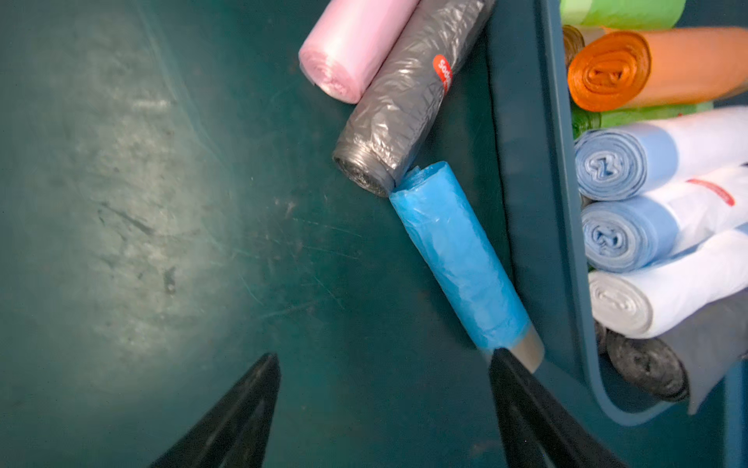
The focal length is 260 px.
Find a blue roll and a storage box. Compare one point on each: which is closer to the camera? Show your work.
Blue roll: at (452, 251), depth ≈ 16.8 cm
Storage box: at (526, 162), depth ≈ 19.0 cm
Compare the depths: 16.8 < 19.0
Answer: blue roll
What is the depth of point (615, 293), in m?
0.184
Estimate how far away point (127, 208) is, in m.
0.146
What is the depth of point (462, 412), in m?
0.216
